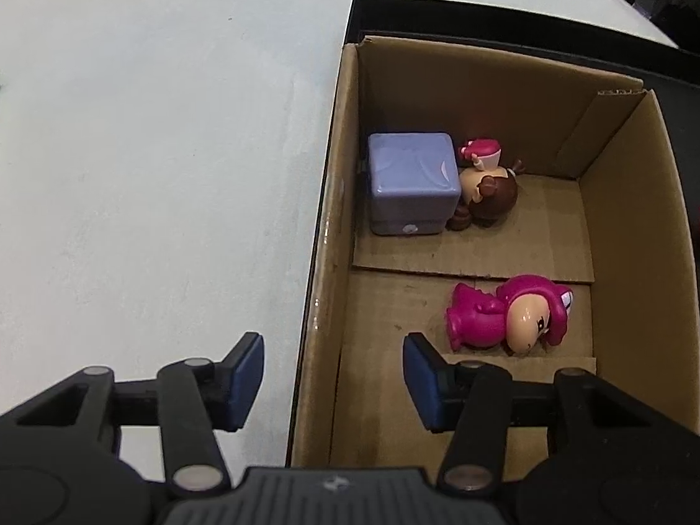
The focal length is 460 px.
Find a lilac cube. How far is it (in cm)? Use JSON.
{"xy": [411, 182], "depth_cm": 21.4}
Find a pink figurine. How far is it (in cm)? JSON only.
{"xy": [514, 316], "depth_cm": 20.6}
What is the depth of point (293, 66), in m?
0.315
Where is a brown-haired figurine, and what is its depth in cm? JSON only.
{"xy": [488, 185], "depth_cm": 22.3}
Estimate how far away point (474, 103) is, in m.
0.215
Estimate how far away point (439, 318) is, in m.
0.235
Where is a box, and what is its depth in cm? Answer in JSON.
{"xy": [643, 254], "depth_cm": 18.1}
